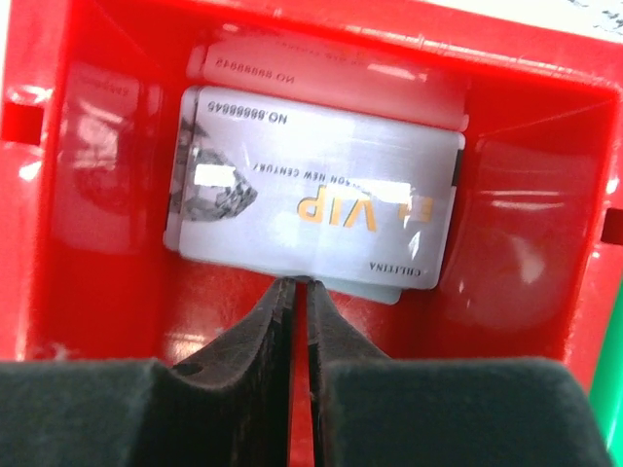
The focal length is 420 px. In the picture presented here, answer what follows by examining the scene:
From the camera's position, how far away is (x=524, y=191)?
0.352 feet

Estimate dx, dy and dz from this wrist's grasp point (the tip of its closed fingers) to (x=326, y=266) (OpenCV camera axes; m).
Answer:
(0.009, -0.009, -0.007)

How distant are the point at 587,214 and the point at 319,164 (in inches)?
3.03

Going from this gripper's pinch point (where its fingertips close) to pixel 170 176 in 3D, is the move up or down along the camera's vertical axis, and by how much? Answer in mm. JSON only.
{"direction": "up", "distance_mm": 38}

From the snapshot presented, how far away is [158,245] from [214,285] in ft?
0.09

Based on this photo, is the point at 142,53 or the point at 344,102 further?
the point at 344,102

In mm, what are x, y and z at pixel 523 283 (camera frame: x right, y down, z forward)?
(52, 12, 102)

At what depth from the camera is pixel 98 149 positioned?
0.09 metres

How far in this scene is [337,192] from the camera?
0.454 feet

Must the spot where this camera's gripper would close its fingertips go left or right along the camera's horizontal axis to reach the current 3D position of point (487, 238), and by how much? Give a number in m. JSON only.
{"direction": "right", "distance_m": 0.055}

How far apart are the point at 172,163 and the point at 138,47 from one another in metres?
0.04

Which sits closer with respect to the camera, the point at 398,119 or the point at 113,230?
the point at 113,230

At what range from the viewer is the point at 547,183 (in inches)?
3.87

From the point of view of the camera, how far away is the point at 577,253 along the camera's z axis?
8.6 centimetres

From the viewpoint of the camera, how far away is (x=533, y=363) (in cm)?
3.3

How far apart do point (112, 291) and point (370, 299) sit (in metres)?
0.09

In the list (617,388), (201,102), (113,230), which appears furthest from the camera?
(201,102)

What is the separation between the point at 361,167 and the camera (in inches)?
5.44

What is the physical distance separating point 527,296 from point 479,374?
7.8 cm

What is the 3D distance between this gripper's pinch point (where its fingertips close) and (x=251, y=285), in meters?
0.02

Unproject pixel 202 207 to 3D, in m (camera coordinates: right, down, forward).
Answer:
(-0.035, -0.008, 0.137)

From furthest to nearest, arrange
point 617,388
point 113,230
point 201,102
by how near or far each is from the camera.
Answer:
point 201,102 > point 113,230 > point 617,388

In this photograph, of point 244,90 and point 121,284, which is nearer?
point 121,284

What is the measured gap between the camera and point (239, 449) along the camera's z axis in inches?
2.49

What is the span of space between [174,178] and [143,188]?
0.065 ft

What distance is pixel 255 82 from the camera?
5.14 inches

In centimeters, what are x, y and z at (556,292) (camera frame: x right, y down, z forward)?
(5.3, 1.3, 9.0)
